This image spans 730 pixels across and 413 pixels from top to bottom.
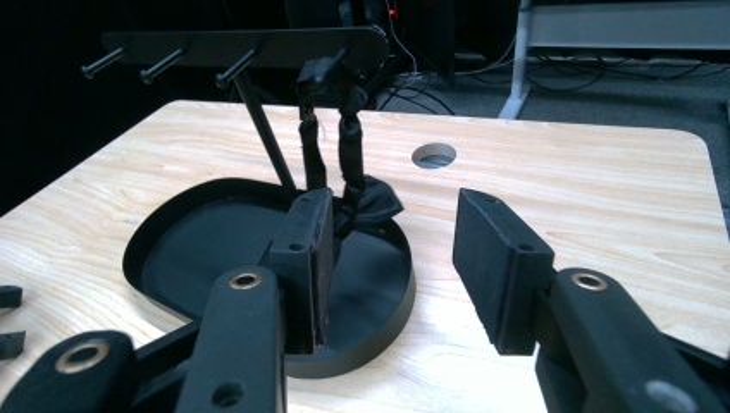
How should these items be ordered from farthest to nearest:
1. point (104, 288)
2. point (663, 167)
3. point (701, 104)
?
point (701, 104)
point (104, 288)
point (663, 167)

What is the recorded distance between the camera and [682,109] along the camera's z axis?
137.0 centimetres

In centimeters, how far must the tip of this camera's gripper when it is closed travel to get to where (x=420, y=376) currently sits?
17.9

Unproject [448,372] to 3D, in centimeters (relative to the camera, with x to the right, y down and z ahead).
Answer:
(5.6, 11.2, 25.0)

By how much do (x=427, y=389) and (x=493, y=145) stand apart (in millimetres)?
274

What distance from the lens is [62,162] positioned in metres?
1.01

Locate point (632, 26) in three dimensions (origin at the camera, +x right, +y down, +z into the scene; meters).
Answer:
(0.911, -0.611, 1.261)

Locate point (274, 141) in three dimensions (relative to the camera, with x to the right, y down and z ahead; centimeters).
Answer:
(-7.7, -5.5, 32.0)

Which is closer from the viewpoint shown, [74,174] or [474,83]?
[74,174]

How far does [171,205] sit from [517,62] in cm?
144.8

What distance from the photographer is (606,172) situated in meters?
0.35

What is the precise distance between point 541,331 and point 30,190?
1257 millimetres

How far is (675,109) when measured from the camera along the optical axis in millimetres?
1376

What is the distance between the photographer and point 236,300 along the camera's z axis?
0.07 m

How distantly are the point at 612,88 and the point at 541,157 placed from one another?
1504 mm

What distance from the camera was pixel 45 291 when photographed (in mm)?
390

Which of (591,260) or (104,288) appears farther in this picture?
(104,288)

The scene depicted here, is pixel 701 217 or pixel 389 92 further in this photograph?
pixel 389 92

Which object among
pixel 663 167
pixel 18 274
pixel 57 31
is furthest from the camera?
pixel 57 31

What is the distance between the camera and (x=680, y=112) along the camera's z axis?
1.36 m

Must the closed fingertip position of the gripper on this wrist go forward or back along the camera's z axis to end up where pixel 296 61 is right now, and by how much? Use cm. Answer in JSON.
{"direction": "forward", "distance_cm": 12.8}

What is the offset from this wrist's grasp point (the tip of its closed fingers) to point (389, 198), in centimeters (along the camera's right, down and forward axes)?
(1.0, -1.2, 15.7)

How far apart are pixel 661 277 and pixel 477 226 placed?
0.26 meters

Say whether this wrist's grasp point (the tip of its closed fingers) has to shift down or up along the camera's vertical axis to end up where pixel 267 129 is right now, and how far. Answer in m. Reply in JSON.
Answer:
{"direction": "up", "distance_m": 0.070}

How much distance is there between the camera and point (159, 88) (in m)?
1.26

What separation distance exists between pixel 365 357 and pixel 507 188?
0.693 feet

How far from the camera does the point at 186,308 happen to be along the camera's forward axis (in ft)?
1.09
